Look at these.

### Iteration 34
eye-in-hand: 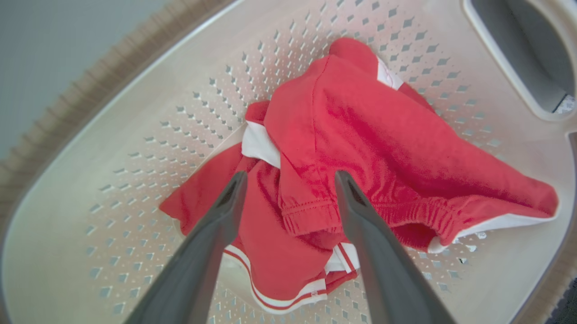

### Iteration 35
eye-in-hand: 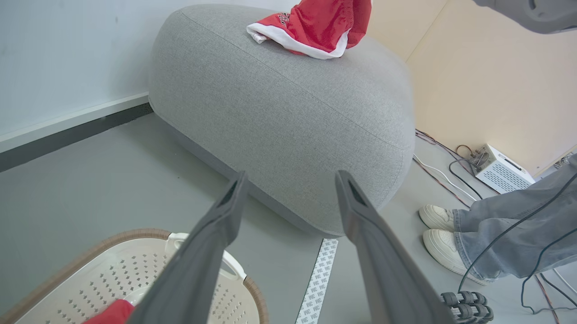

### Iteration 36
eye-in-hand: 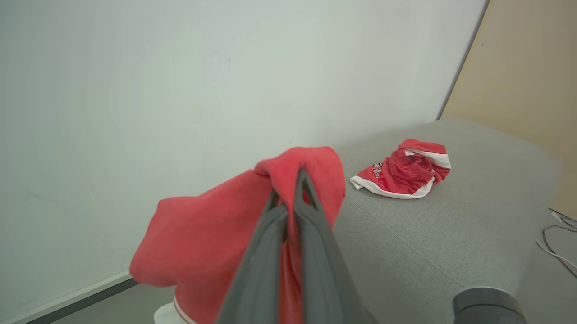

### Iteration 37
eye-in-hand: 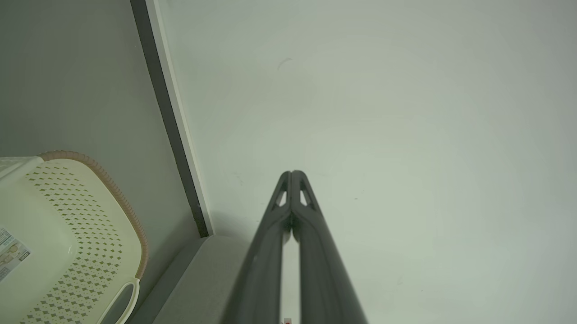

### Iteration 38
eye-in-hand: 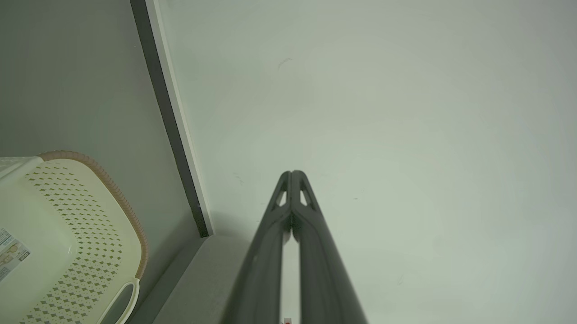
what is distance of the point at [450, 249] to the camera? 63.8 cm.
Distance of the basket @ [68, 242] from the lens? 41.9 cm.
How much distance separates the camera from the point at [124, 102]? 52.9 cm.
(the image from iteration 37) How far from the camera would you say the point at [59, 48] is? 37.2 cm.
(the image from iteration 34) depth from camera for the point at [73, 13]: 18.8 cm.
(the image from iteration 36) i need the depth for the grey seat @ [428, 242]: 45.8 cm.
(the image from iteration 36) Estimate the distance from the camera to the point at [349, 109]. 85.6 cm.
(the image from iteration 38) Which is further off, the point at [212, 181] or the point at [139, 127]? The point at [212, 181].
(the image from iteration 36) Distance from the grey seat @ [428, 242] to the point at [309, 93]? 52.5 cm.
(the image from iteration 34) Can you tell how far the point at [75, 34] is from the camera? 18.9 cm.
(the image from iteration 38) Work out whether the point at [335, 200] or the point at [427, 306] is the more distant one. The point at [427, 306].
